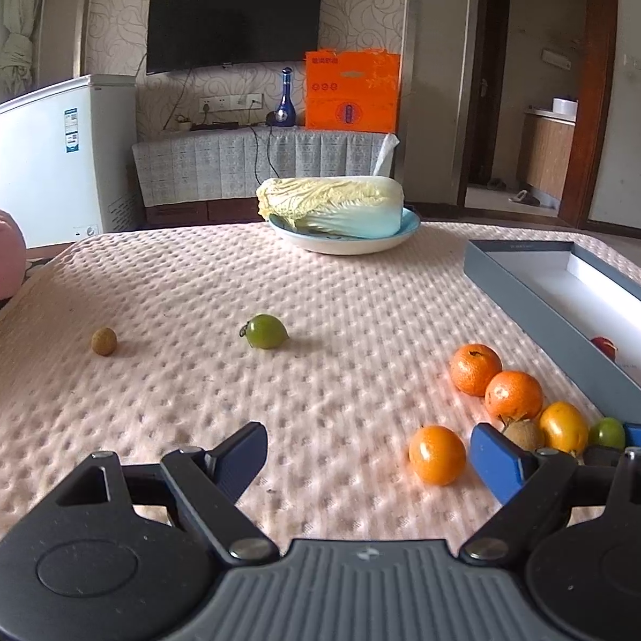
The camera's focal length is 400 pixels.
Would a line sliding down from the top of the photo reach the green fruit at [265, 332] before the cabbage? No
Comparing closeness to the camera, which of these claims is accurate: the cabbage is nearer or the green fruit at [265, 332] is nearer? The green fruit is nearer
